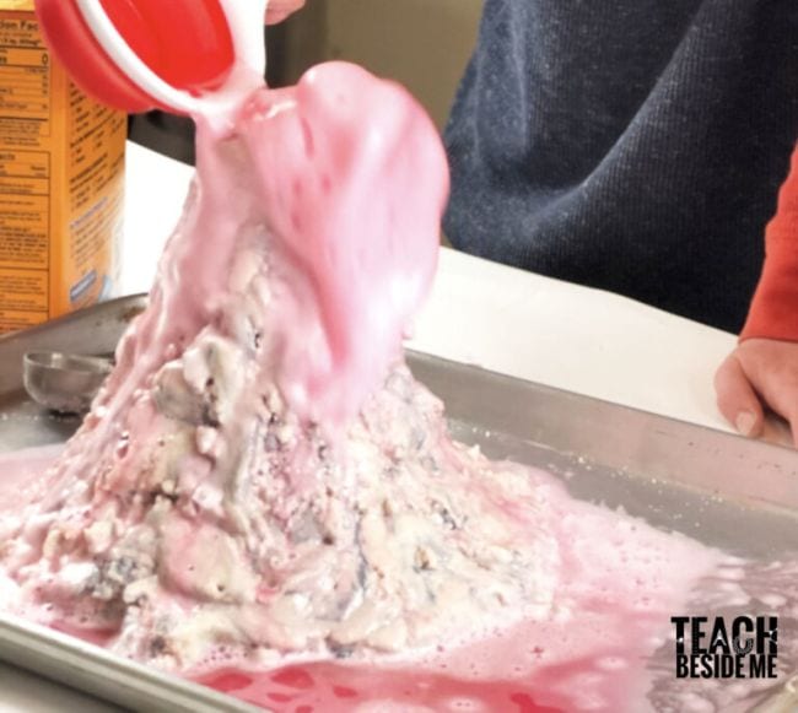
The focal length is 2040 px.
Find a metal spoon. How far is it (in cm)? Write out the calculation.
Location: (64, 379)
Edge pixels: (23, 378), (104, 379)
Size in the image = √((104 - 23)² + (379 - 378)²) = 81 px
Physical size ≈ 4.3 cm
Depth = focal length · physical size / size in the image = 2040 · 4.3 / 81 = 108.3 cm
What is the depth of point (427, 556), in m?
0.93
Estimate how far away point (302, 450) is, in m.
0.91
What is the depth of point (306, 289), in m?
0.91
